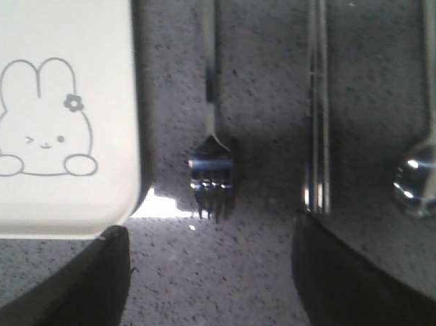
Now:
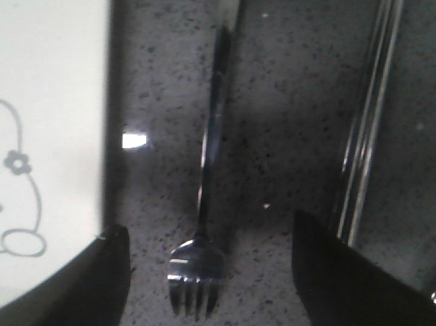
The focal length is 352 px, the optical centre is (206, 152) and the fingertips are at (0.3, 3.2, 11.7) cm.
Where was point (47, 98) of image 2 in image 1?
[92, 54]
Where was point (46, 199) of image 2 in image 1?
[95, 129]
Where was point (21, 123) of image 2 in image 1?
[75, 74]
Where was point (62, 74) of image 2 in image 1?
[101, 37]
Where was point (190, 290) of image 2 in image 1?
[210, 197]
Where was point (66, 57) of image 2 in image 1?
[103, 25]
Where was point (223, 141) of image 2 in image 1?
[218, 73]
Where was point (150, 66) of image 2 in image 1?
[160, 25]
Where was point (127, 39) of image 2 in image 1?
[142, 9]
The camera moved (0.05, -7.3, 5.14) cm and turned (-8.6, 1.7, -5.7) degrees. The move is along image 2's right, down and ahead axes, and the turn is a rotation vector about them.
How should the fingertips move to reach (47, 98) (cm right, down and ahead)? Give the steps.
In image 1: (92, 54)
Lens distortion: small
Without the rotation = (92, 54) rotated by (8.6, -1.7, 5.7) degrees = (87, -20)
Parallax in y = -20 - 98 = -118 px
Pixels from centre = -20 - 152 = -172 px
Depth = (focal length · move down - pixels from centre · move ahead) / parallax = (352 · (-7.3) - (-172) · 5.14) / (-118) = (-2569.6 - (-884.08)) / (-118) = -1685.52 / (-118) = 14.3 cm
Right of the camera = (x - centre x) · depth / focal length = (47 - 206) · 14.3 / 352 = -6.5 cm
Down from the camera = (y - centre y) · depth / focal length = (98 - 152) · 14.3 / 352 = -2.2 cm
From the fingertips = (right, down, depth) - fingertips = (-6.5, -2.2, 14.3) - (0.3, 3.2, 11.7) = (-6.8, -5.4, 2.6) cm
Between the fingers? no
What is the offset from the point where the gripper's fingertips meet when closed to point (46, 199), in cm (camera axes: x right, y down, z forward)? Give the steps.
In image 1: (95, 129)
Lens distortion: small
Without the rotation = (95, 129) rotated by (8.6, -1.7, 5.7) degrees = (86, 63)
Parallax in y = 63 - 199 = -136 px
Pixels from centre = 63 - 152 = -89 px
Depth = (focal length · move down - pixels from centre · move ahead) / parallax = (352 · (-7.3) - (-89) · 5.14) / (-136) = (-2569.6 - (-457.46)) / (-136) = -2112.14 / (-136) = 15.5 cm
Right of the camera = (x - centre x) · depth / focal length = (46 - 206) · 15.5 / 352 = -7.0 cm
Down from the camera = (y - centre y) · depth / focal length = (199 - 152) · 15.5 / 352 = 2.1 cm
From the fingertips = (right, down, depth) - fingertips = (-7.0, 2.1, 15.5) - (0.3, 3.2, 11.7) = (-7.3, -1.1, 3.8) cm
Between the fingers? no
